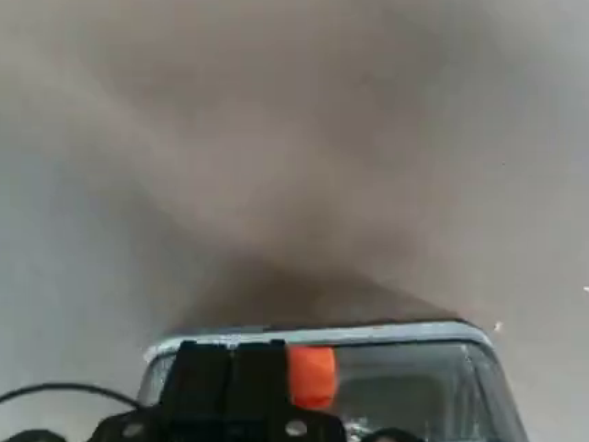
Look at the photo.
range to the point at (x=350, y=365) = 7.2 inches
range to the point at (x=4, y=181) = 6.5 inches
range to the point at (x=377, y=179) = 6.3 inches
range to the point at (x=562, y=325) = 7.5 inches
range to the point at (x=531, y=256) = 6.9 inches
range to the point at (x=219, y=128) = 6.0 inches
